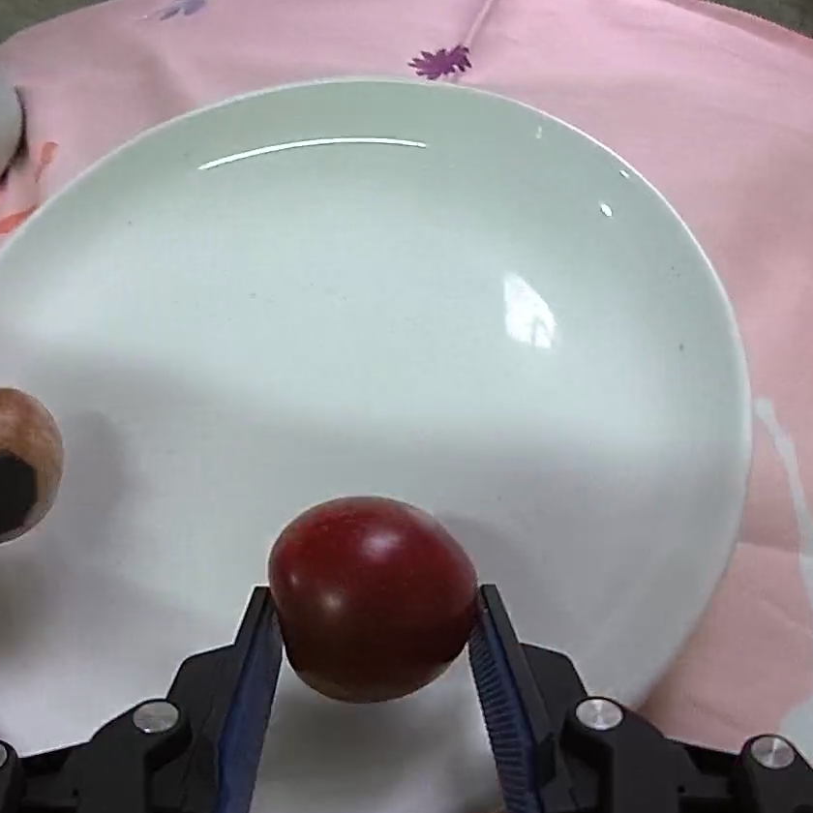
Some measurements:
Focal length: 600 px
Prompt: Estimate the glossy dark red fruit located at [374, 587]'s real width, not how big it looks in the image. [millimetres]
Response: 39 mm

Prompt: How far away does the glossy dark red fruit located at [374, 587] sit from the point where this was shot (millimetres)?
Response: 106 mm

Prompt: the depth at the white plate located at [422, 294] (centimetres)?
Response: 18.6 cm

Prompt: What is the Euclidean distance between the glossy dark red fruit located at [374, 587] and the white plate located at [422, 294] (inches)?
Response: 4.4 in

